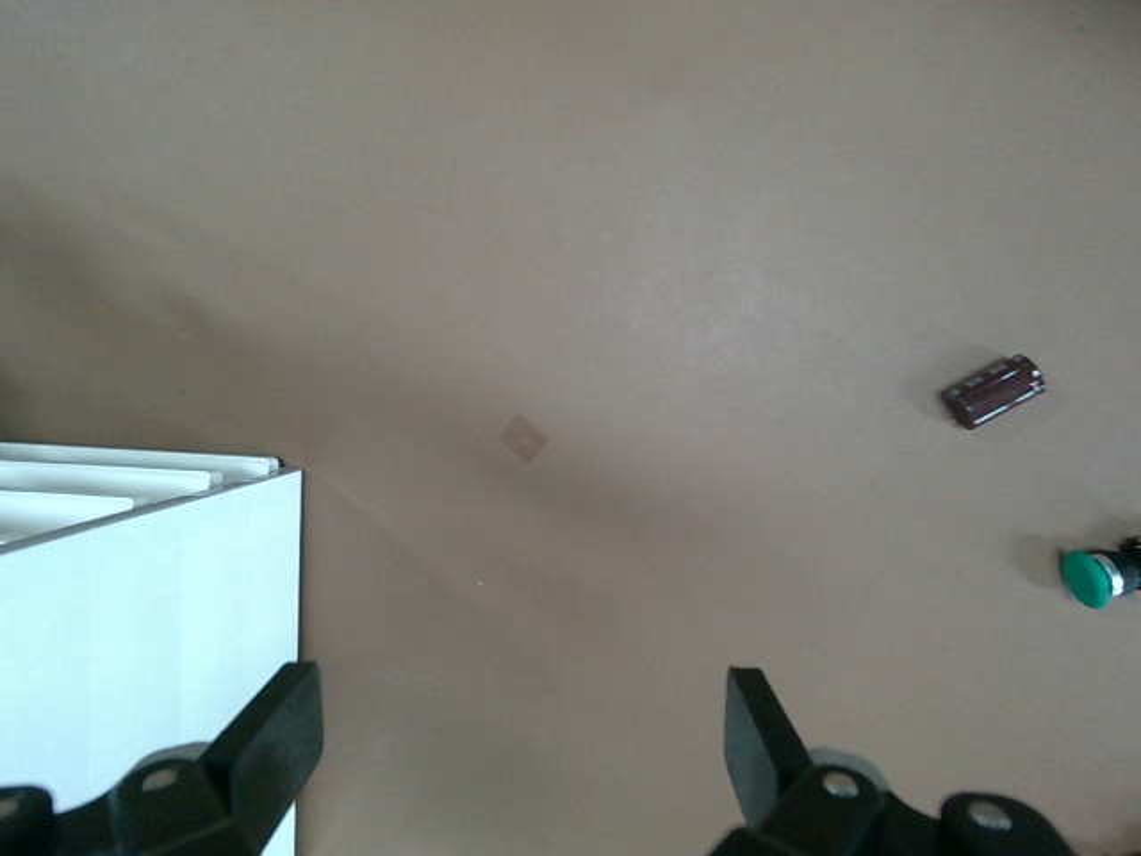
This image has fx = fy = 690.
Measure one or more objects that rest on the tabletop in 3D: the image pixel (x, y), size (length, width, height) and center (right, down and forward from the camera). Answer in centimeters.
dark brown capacitor: [1006, 384]; [5.5, 3.0, 2.5]; [27.7, -2.5, 45.3] cm

